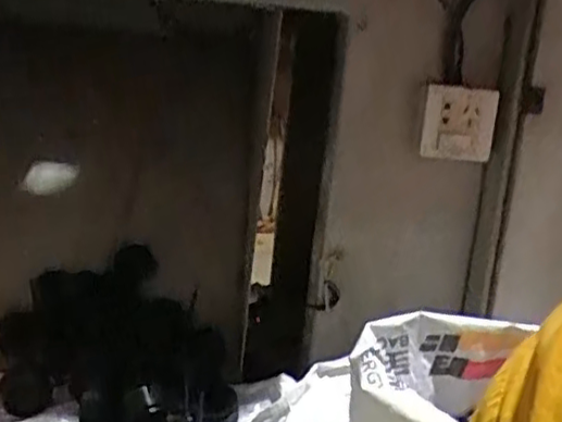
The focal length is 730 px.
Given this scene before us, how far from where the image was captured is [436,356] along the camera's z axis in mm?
813

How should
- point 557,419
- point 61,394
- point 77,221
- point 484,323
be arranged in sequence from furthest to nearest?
point 77,221
point 61,394
point 484,323
point 557,419

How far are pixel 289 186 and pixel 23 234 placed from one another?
15.29 inches

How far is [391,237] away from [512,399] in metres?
0.783

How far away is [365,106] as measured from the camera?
93.5cm

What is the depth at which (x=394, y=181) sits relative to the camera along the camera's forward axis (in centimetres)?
102.6

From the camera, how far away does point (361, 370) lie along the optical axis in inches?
28.02

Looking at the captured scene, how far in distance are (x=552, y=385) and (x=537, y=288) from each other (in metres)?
0.715

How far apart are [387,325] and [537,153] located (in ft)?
0.915

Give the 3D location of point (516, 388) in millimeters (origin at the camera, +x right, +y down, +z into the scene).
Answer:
(88, 66, 270)

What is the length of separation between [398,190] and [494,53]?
0.783ft

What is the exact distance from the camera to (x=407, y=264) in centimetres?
108.2

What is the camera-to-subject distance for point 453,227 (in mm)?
1127

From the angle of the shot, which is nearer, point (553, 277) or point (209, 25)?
point (209, 25)

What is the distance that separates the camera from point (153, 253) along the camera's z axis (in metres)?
1.112

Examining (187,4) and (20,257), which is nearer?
(187,4)

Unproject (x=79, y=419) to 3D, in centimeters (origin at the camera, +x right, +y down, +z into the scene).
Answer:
(-24.3, 25.1, 87.6)

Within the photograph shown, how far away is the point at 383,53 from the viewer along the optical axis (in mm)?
912

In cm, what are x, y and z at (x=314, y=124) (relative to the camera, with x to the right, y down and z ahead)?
(5.1, -13.0, 109.5)

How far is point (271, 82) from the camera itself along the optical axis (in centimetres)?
94.9

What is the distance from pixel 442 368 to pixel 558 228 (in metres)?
0.244

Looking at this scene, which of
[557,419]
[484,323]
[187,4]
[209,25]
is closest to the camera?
[557,419]
